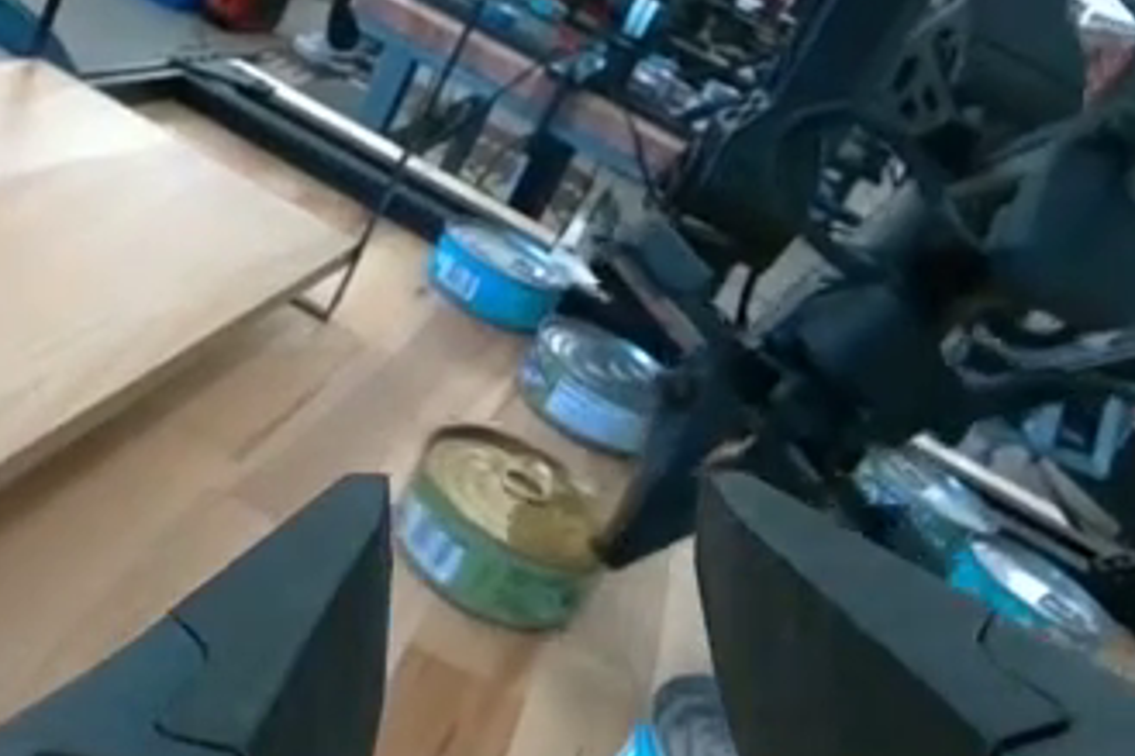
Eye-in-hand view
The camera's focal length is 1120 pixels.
width (the tin at (x=498, y=526))	7.7 cm
the tin at (x=498, y=526) camera depth	39.9 cm
